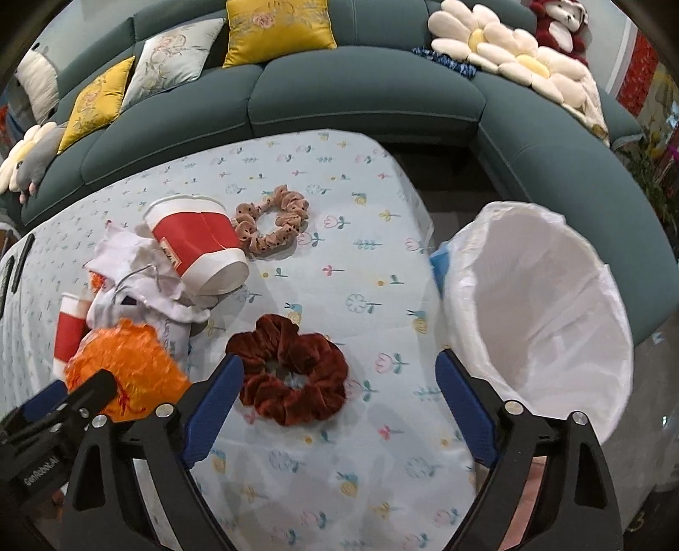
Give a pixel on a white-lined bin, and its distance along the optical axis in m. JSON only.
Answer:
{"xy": [542, 305], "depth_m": 0.297}

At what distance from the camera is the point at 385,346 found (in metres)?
0.192

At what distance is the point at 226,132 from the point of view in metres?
0.594

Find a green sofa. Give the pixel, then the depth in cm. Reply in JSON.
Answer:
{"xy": [361, 98], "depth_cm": 56.8}

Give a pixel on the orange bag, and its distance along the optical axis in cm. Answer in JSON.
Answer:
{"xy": [127, 360], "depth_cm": 13.2}

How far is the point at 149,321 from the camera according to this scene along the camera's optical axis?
0.172 m

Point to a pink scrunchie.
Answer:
(271, 224)

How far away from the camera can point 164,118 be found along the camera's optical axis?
535mm

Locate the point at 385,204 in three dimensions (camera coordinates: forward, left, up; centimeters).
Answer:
(25.5, -4.5, 8.2)

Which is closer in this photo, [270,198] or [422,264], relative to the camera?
[422,264]

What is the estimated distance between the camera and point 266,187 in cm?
27.2

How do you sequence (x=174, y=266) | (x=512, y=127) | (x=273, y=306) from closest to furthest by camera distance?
(x=174, y=266)
(x=273, y=306)
(x=512, y=127)

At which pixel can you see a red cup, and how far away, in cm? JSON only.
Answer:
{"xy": [199, 246], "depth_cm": 16.9}

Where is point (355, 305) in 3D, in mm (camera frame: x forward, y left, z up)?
(207, -11, -16)

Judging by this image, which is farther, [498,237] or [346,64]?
[346,64]

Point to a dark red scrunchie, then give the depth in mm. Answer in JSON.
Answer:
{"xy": [288, 368], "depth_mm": 178}

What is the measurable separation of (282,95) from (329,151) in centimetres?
43.9

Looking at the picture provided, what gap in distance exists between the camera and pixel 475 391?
0.078 m

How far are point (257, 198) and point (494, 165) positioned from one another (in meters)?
0.685

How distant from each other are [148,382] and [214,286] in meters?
0.089

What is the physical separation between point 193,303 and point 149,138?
0.734 metres

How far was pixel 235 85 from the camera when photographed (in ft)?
1.892

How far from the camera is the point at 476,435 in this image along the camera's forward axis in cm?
6.9
